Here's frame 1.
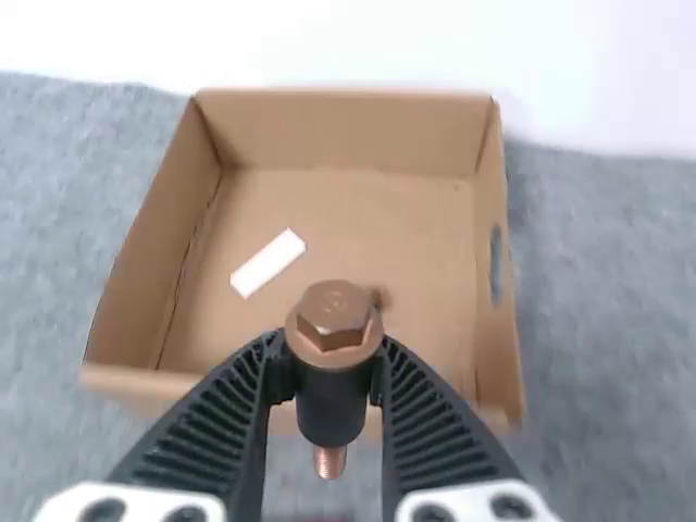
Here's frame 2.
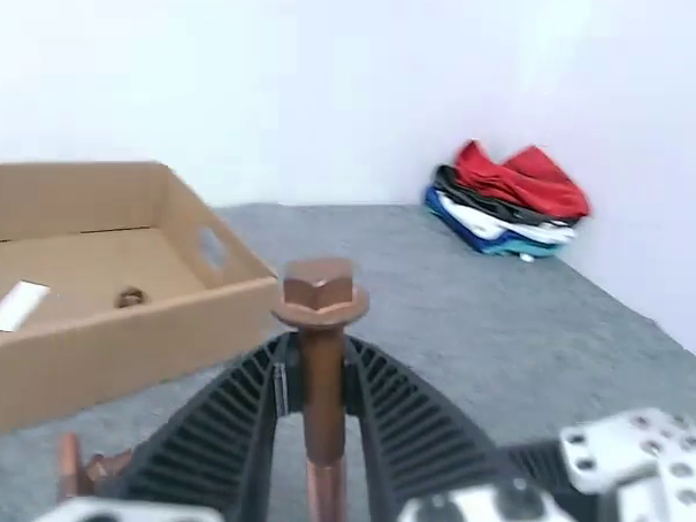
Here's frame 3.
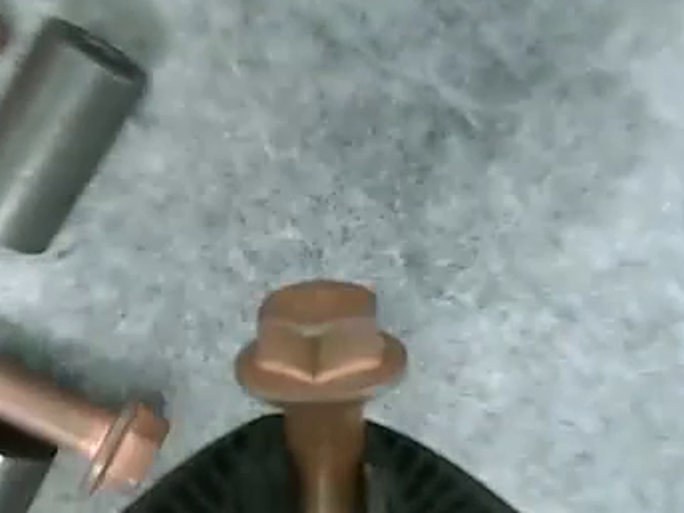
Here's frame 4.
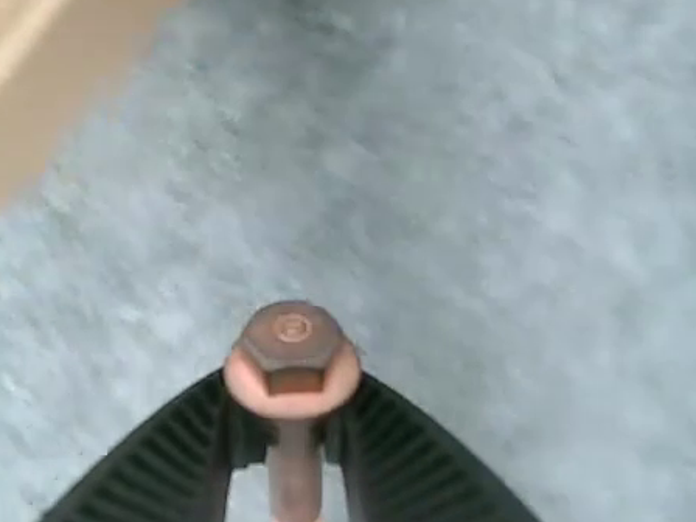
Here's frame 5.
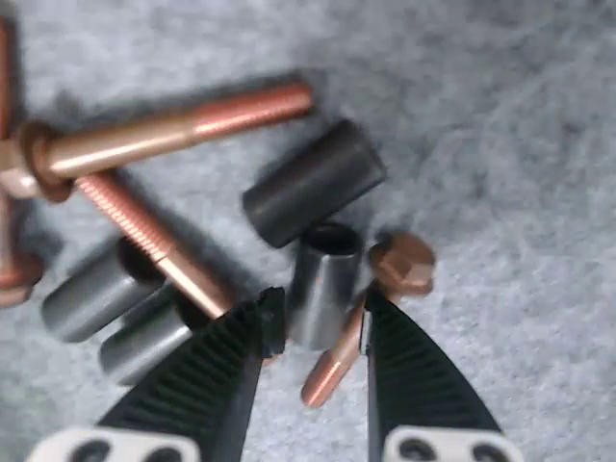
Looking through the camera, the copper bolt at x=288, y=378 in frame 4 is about 112 millimeters away.
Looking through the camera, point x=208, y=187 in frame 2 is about 556 millimeters away.
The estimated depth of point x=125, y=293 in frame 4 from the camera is 242 millimeters.
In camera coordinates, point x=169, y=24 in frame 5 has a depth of 103 millimeters.
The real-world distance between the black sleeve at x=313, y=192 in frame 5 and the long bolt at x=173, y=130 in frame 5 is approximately 37 millimeters.
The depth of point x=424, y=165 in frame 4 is 234 millimeters.
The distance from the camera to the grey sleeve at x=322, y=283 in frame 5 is 119 millimeters.
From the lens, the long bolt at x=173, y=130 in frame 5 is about 105 millimeters away.
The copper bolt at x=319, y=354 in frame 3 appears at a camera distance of 109 millimeters.
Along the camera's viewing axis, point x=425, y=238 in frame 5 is 131 millimeters out.
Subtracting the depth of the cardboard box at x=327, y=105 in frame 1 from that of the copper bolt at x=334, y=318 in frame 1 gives -200 millimeters.
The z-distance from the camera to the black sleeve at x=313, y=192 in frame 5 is 106 millimeters.
